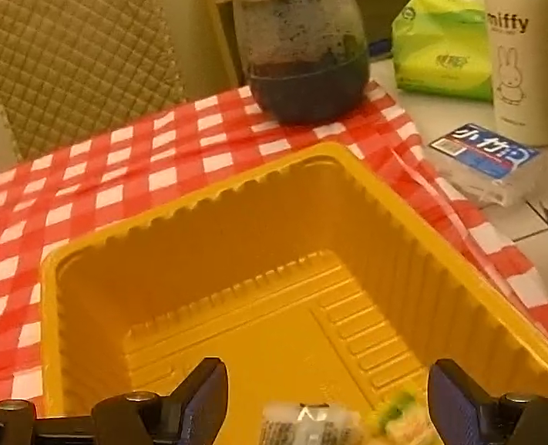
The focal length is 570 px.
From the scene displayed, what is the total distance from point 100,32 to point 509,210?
1.025 metres

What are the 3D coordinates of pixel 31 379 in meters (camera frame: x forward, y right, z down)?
(0.365, -0.170, 0.107)

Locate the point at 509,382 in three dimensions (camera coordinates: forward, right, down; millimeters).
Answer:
(223, 99, 68)

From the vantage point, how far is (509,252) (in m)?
0.346

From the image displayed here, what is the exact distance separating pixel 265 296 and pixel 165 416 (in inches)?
11.02

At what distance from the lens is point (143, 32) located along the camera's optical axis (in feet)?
3.843

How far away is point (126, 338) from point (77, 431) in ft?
0.969

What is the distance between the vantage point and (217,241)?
1.247 feet

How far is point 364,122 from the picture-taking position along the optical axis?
21.37 inches

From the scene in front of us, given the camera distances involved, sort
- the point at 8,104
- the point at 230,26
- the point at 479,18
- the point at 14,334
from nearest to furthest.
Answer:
the point at 14,334 < the point at 479,18 < the point at 230,26 < the point at 8,104

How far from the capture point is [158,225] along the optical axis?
0.368 m

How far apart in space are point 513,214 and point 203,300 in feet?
0.736

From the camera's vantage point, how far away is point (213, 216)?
1.232 ft

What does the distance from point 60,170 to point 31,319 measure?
27.0 cm

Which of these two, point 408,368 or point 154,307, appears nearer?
point 408,368

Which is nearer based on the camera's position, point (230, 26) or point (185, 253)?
point (185, 253)

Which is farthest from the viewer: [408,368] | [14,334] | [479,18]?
[479,18]

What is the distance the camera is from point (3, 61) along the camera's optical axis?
1134 mm

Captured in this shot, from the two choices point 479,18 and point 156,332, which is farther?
point 479,18

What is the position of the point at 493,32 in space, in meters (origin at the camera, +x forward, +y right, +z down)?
(0.411, 0.169, -0.150)

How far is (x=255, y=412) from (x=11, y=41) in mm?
1113

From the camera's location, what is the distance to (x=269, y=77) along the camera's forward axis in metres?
0.543

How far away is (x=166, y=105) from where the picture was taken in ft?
4.082
